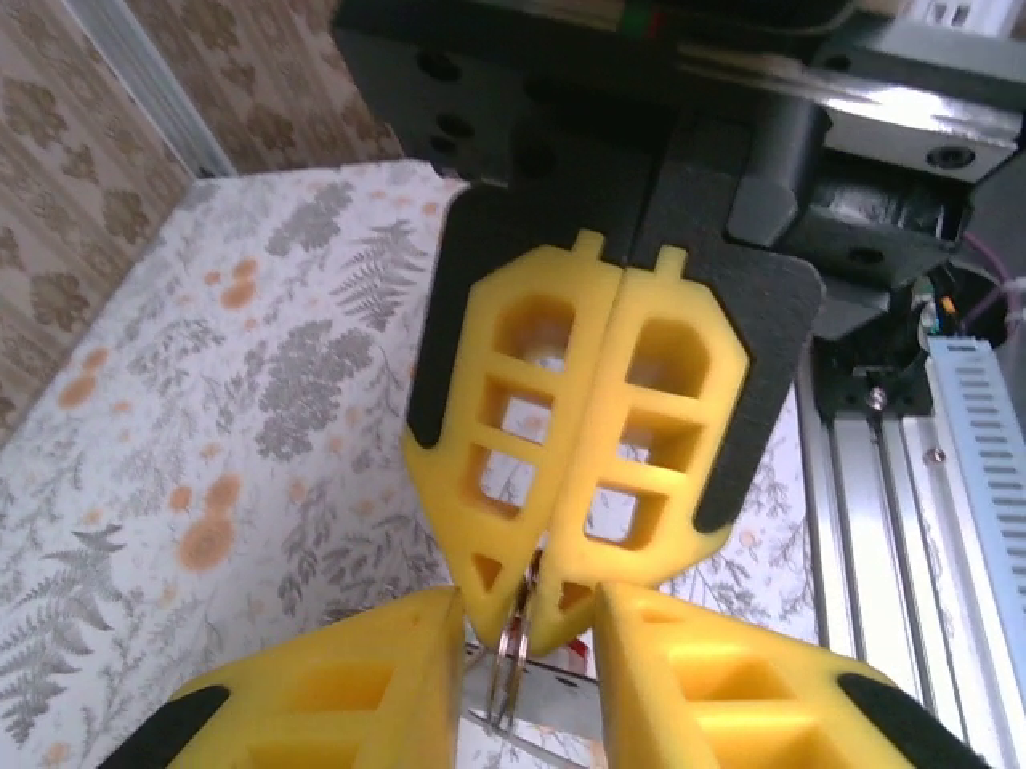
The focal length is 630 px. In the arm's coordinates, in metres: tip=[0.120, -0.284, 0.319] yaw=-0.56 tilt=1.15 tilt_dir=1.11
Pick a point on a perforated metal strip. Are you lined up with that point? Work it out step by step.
Perforated metal strip: at (978, 404)
Going straight down, the gripper lands at: (530, 613)
Gap right in the image ≈ 0.245 m
Gap up in the image ≈ 0.220 m
Image right, in the arm's axes = (cos(yaw), sin(yaw)) = (cos(-0.56), sin(-0.56)) = (0.847, -0.531)
Image up, in the arm's axes = (-sin(yaw), cos(yaw)) = (0.531, 0.847)
Move = gap right × image right + gap up × image up = 0.245 × (0.847, -0.531) + 0.220 × (0.531, 0.847) = (0.324, 0.056) m
Target = tip + move = (0.120, -0.284) + (0.324, 0.056) = (0.444, -0.228) m
Distance to move = √(0.324² + 0.056²) = 0.329 m
Lined up (within 0.02 m)? 0.329 ≥ 0.02, so no
